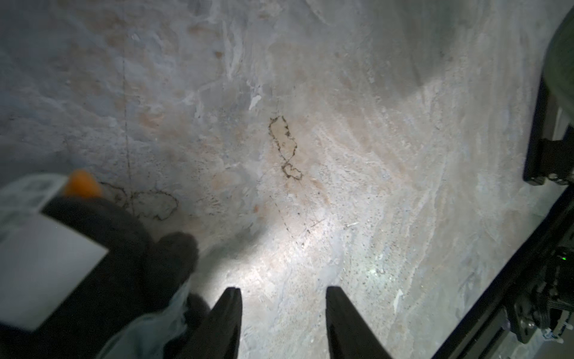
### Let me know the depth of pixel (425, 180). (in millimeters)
188

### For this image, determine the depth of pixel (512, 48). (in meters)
0.226

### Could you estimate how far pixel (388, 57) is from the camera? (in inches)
6.5

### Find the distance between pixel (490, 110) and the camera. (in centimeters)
21.8

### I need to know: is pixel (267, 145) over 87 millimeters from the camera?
Yes

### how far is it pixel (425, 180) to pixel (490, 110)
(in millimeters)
120

